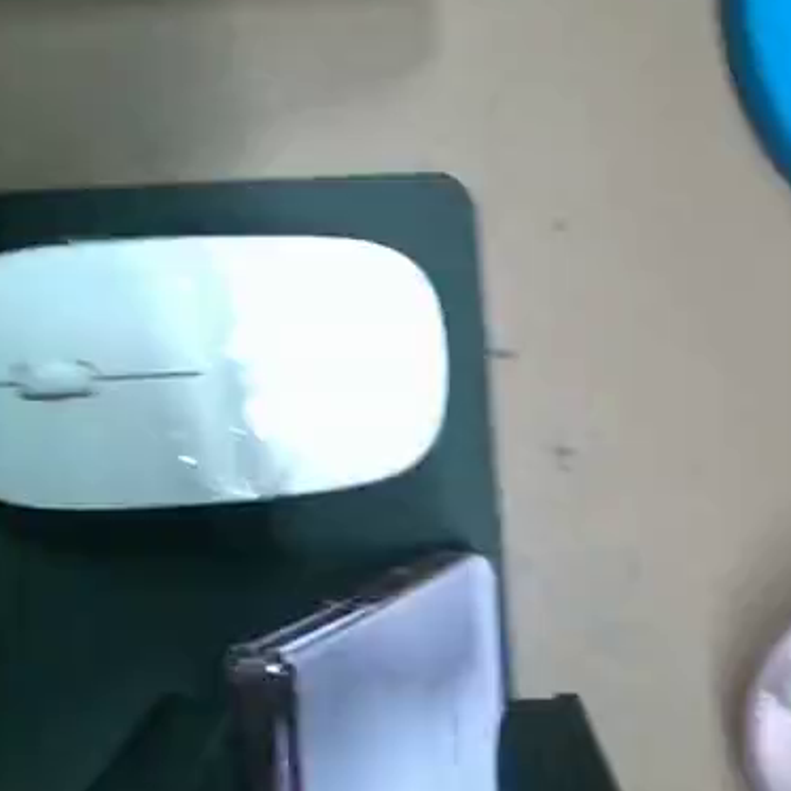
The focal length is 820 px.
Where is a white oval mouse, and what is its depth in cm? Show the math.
Pixel: (145, 374)
Edge pixels: (182, 239), (193, 504)
Span in pixels = √((193 - 182)² + (504 - 239)²) = 265 px
Physical span ≈ 5.6 cm
Distance from the camera = focal length · physical span / span in pixels = 820 · 5.6 / 265 = 17.3 cm
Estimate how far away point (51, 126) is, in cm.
18.3
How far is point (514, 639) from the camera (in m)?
0.230
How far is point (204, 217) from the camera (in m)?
0.194
